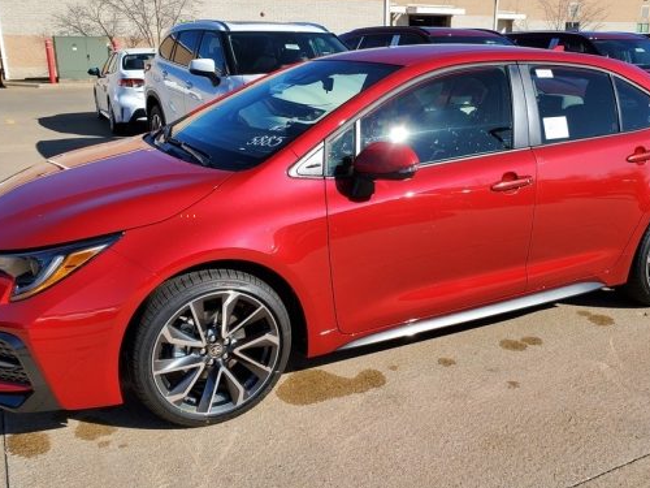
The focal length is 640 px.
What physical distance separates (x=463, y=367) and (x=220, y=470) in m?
1.49

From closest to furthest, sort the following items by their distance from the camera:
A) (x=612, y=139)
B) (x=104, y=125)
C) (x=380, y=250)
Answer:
(x=380, y=250) → (x=612, y=139) → (x=104, y=125)

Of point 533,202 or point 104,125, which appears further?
point 104,125

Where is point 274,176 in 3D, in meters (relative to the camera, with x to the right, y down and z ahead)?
(-0.23, -0.31, 2.98)

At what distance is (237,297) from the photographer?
2.90 metres

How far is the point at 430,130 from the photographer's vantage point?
334cm

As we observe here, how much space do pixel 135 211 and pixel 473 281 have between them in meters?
1.81

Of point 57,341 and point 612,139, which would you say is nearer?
point 57,341

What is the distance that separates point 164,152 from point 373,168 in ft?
4.03

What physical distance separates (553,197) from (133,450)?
8.31 feet

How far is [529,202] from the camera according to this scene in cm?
350

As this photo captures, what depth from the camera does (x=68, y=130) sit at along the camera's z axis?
12.5 metres

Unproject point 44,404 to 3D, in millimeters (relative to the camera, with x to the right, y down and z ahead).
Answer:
(-1172, 670, 2689)

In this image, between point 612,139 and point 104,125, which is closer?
point 612,139

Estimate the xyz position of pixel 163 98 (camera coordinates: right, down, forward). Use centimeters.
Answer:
(-206, -185, 828)

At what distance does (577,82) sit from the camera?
3824 mm

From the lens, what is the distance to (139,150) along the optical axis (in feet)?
11.9

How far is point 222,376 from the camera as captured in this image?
3.01 meters

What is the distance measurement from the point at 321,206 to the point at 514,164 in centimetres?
116

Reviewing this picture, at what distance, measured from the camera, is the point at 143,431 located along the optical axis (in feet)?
9.74

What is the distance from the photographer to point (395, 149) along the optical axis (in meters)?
2.98

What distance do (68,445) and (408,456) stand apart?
4.98ft

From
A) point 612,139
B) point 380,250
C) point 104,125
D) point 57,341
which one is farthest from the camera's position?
point 104,125
